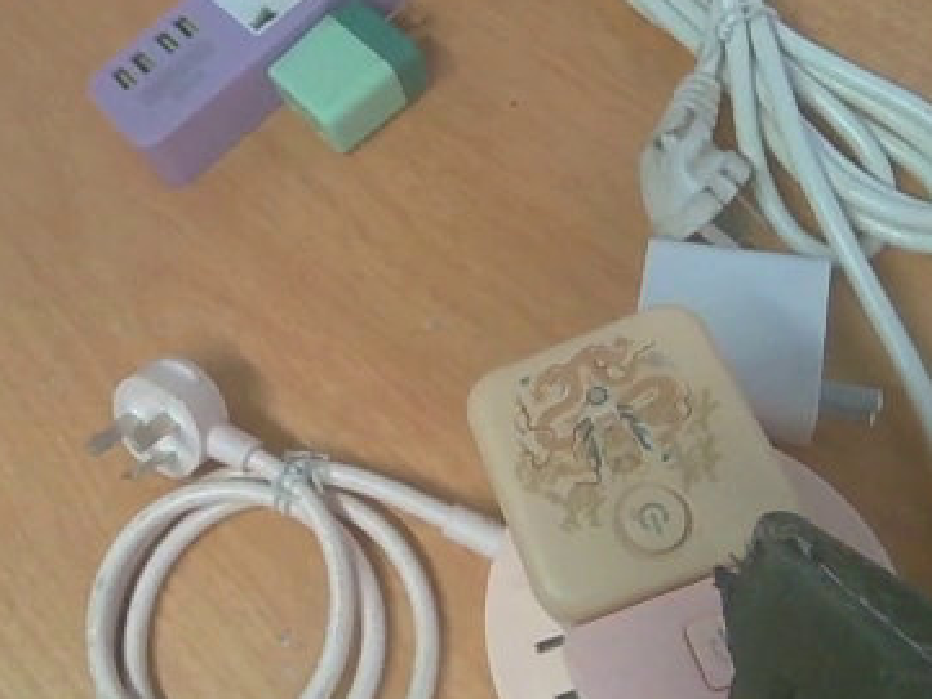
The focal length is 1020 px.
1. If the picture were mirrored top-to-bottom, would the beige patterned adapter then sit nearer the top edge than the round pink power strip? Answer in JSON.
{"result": "no"}
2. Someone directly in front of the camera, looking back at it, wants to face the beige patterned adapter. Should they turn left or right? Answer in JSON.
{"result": "left"}
